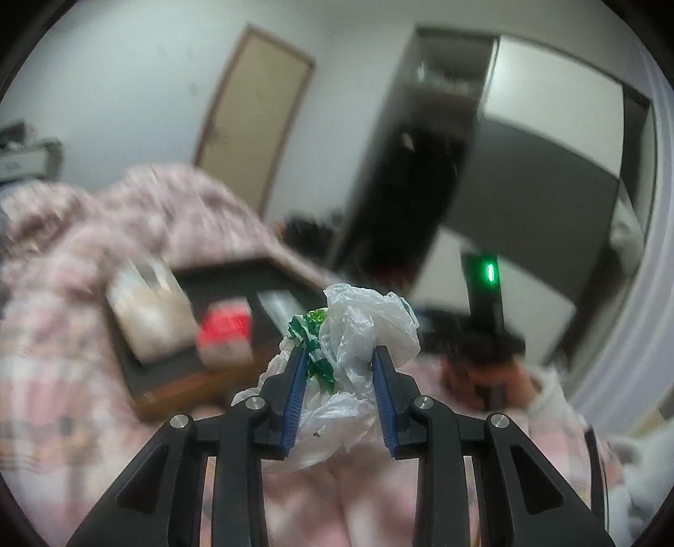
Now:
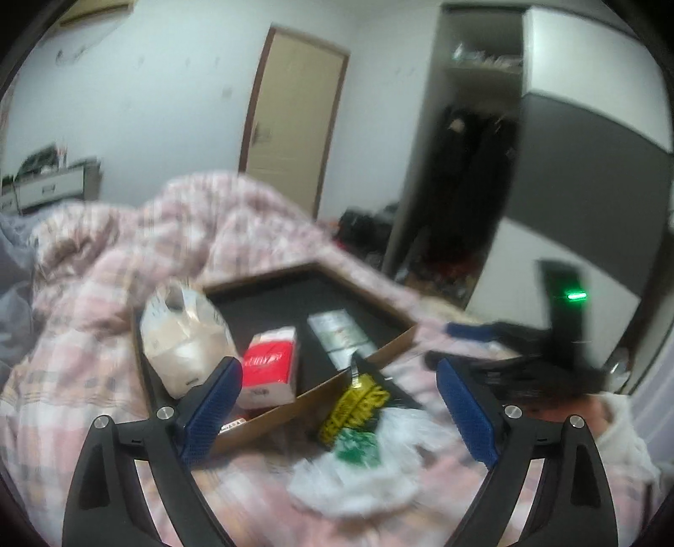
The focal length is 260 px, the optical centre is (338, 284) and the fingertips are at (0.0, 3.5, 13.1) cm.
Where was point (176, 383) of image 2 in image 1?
[143, 345]
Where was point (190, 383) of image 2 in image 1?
[155, 347]
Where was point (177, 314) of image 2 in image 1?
[150, 281]
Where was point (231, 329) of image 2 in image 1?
[191, 303]
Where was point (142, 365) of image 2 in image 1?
[110, 329]
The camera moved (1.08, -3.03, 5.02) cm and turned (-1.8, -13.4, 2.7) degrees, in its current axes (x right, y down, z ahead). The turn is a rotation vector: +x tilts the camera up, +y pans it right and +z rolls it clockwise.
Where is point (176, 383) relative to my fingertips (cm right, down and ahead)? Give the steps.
Match in image 1: (143, 345)
Lens distortion: too large to triangulate
Estimated depth ≈ 20.1 cm
Right of the camera ≈ -15.6 cm
Down from the camera ≈ 9.5 cm
From the fingertips = (right, down, depth) - fingertips = (-15.6, 9.5, 20.1) - (0.0, 3.5, 13.1) = (-15.6, 6.0, 7.0) cm
If I closed now, would that point be between the fingertips? no
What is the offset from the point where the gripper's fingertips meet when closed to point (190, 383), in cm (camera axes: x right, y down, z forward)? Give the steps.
Match in image 1: (155, 347)
Lens distortion: too large to triangulate
Estimated depth ≈ 21.3 cm
Right of the camera ≈ -14.7 cm
Down from the camera ≈ 9.9 cm
From the fingertips = (right, down, depth) - fingertips = (-14.7, 9.9, 21.3) - (0.0, 3.5, 13.1) = (-14.7, 6.4, 8.2) cm
If I closed now, would that point be between the fingertips? no
